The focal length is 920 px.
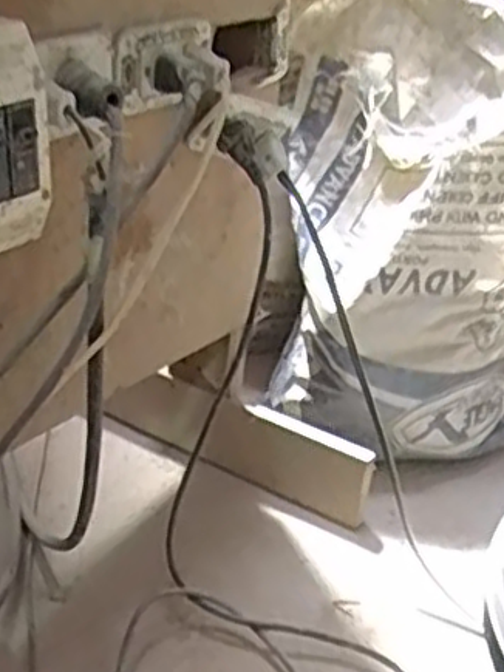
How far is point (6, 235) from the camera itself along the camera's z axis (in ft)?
1.958

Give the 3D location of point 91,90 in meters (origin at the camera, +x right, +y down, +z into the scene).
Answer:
(-0.112, -0.169, 0.648)

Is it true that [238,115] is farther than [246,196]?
No

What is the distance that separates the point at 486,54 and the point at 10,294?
2.110 feet

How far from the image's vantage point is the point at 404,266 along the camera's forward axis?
987 mm

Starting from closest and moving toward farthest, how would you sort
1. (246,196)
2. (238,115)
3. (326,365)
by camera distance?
(238,115) → (246,196) → (326,365)

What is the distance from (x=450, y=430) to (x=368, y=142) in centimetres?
34.0

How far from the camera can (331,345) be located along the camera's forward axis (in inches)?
40.24

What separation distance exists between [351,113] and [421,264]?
0.213m

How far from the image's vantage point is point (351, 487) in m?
1.021

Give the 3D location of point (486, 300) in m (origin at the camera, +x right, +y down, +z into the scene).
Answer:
(0.256, -0.037, 1.031)

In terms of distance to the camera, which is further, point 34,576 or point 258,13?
point 34,576

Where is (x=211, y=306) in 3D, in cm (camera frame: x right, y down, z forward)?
(-4.3, -2.9, 95.0)

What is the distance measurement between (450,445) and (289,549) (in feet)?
0.767

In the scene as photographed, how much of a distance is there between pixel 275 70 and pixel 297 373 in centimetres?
36.3

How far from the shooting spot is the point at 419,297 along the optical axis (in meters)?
1.005

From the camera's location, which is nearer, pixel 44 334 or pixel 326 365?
pixel 44 334

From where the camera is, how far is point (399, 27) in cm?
110.9

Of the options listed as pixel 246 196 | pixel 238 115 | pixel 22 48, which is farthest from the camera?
pixel 246 196

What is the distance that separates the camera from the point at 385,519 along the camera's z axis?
103.4 cm

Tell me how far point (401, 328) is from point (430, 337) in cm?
3.7

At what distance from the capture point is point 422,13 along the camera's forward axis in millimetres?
1108

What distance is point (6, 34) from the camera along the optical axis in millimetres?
546
